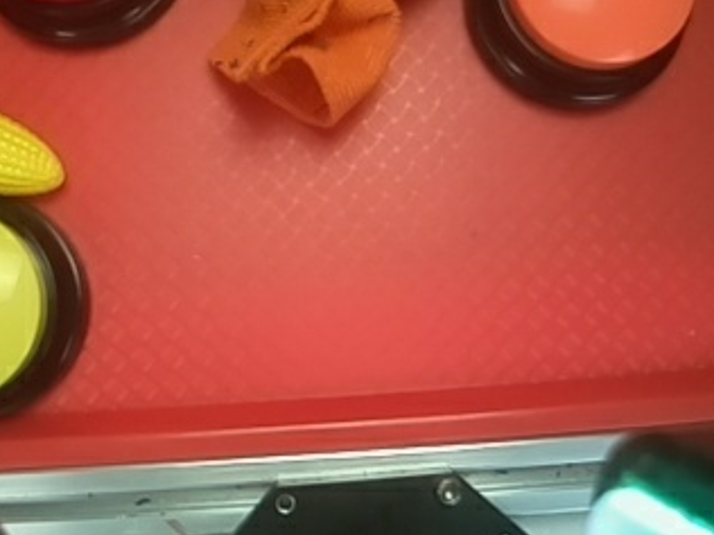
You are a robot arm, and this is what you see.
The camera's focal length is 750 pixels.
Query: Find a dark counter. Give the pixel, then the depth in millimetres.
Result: Not in frame.
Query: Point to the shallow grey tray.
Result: No shallow grey tray in this image.
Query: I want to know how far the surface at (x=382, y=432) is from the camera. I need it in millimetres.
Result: About 282 millimetres.
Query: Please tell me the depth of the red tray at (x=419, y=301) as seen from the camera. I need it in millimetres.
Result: About 297 millimetres.
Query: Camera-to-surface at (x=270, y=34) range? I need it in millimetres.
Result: About 253 millimetres.
